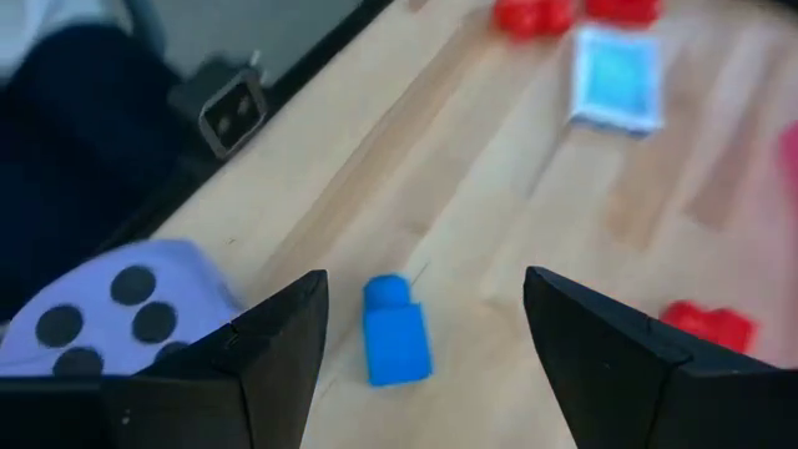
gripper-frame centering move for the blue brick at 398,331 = left: 0.01 metres, down: 0.07 metres
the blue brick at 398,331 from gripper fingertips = 0.11 metres
